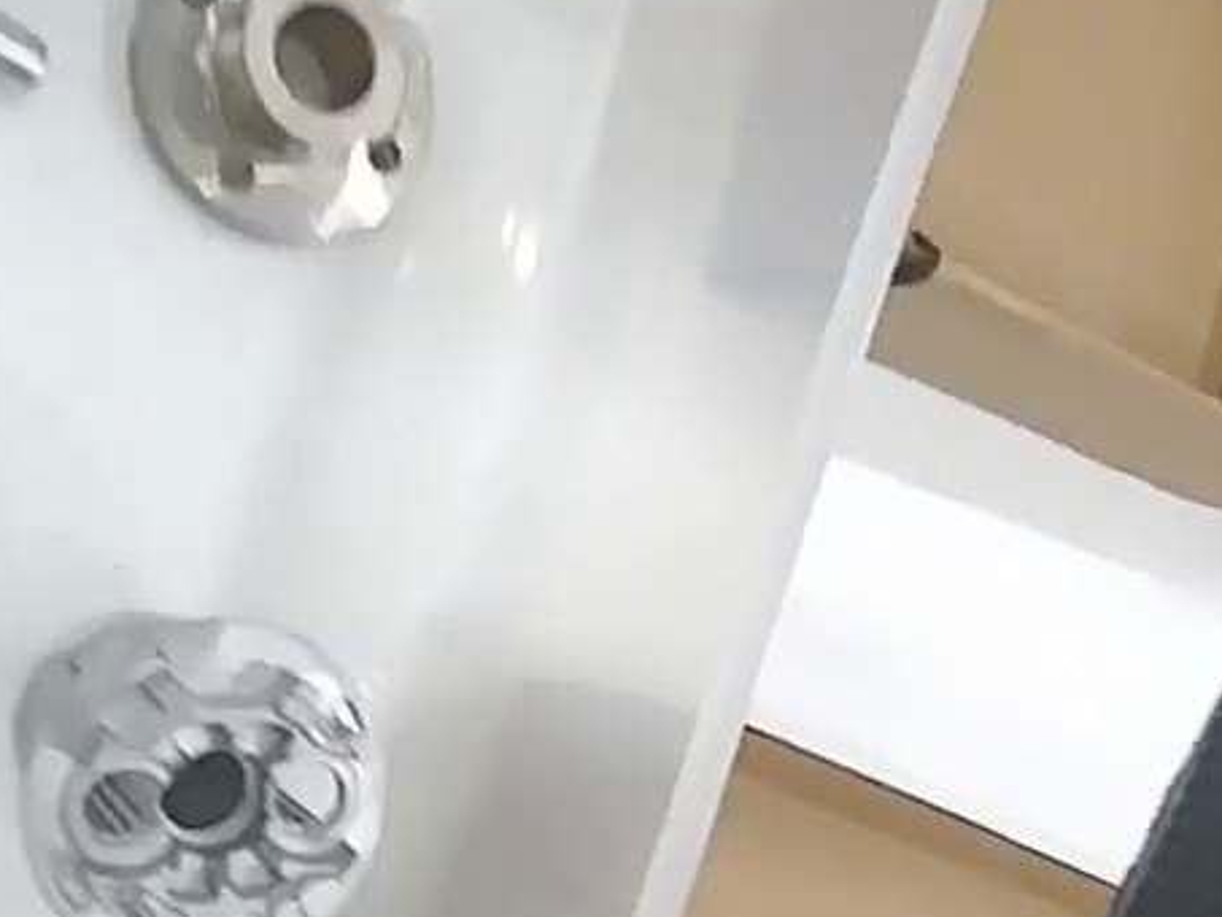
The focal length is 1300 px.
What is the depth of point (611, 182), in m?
0.272
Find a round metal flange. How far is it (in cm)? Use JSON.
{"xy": [276, 66], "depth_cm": 22.9}
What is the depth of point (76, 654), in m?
0.238
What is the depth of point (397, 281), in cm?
26.1
